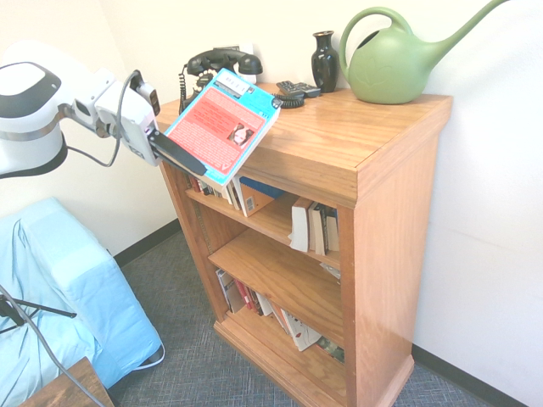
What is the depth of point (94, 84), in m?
0.474
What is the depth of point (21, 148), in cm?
50.8
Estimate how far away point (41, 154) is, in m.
0.534
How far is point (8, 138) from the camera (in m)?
0.486
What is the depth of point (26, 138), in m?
0.494
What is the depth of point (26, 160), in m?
0.532
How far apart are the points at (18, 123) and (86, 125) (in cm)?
9.2
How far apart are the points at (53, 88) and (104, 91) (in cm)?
9.2
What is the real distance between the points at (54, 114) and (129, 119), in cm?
14.2
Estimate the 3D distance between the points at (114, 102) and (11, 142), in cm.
17.7
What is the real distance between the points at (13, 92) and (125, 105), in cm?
15.3
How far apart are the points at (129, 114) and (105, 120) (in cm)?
9.7
